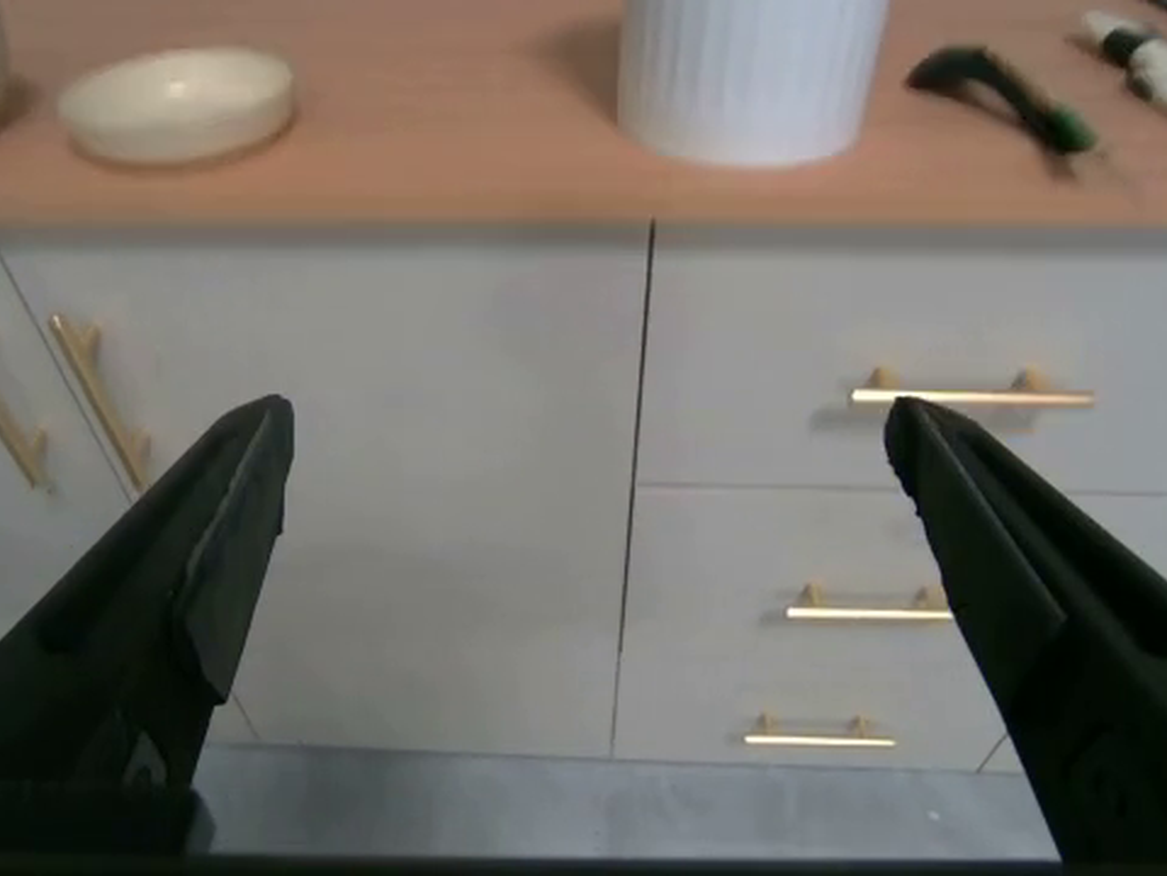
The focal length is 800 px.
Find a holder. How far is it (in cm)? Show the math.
Pixel: (754, 71)
Edges: (618, 83), (869, 83)
Apparent span = 869 - 618 = 251 px
Real span ≈ 13.3 cm
Depth = focal length · real span / apparent span = 800 · 13.3 / 251 = 42.4 cm
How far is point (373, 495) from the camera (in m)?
0.622
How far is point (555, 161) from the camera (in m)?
0.433
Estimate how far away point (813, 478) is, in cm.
57.9
